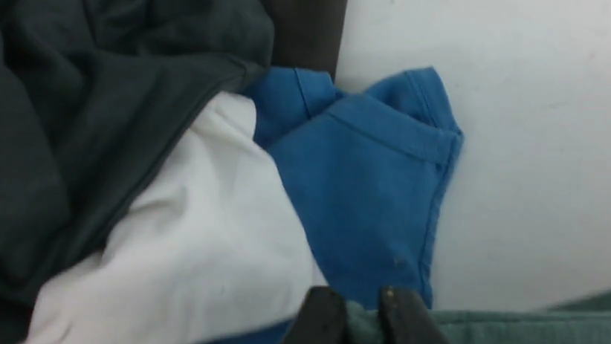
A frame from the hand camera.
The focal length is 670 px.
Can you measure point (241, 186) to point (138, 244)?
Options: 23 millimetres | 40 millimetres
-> 40 millimetres
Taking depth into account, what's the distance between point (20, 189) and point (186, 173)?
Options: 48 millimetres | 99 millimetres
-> 48 millimetres
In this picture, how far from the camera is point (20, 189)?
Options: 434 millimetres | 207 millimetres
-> 207 millimetres
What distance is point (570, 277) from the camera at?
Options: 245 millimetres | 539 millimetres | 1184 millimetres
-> 245 millimetres
